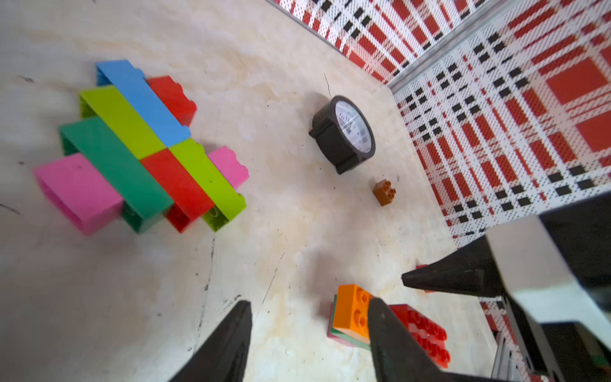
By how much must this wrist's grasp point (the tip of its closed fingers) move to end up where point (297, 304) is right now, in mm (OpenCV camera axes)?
(-11, 52, 109)

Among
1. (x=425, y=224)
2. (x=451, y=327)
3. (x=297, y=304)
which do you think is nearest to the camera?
(x=297, y=304)

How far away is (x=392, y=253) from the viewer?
13.67 inches

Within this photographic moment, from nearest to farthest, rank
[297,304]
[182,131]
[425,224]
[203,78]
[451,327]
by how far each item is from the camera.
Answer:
[182,131] → [297,304] → [203,78] → [451,327] → [425,224]

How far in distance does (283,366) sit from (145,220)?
149 mm

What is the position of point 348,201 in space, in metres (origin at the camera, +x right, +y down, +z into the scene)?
(0.059, 0.017, 0.319)

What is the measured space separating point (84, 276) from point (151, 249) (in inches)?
1.28

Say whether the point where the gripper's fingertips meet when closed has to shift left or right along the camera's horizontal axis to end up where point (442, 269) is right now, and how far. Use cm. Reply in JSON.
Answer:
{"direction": "right", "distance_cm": 11.0}

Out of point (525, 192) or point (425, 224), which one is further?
point (525, 192)

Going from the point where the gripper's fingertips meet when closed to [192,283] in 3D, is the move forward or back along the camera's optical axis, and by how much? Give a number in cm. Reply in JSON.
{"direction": "forward", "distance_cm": 6.0}

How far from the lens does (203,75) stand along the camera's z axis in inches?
8.98

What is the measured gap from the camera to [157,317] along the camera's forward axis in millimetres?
136

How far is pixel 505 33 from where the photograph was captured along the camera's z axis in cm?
55.7

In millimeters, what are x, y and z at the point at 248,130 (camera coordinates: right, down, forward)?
(-67, -62, 241)

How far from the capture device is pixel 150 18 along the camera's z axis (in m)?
0.21

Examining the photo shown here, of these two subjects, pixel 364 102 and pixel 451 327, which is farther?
pixel 364 102

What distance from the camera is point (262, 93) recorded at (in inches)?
11.01

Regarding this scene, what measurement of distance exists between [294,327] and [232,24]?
0.35 metres

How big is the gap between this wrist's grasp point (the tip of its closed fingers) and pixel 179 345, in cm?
10.4

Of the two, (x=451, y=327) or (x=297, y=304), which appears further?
(x=451, y=327)

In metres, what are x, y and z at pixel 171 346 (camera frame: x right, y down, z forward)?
(-0.087, 0.093, 0.136)

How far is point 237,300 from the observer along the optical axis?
17.1cm

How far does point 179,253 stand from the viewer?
15.6cm

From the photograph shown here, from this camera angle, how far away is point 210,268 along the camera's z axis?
16.6cm

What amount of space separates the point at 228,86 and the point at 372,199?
26.6 cm

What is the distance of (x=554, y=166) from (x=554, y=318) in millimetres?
636

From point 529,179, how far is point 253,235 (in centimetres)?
67.9
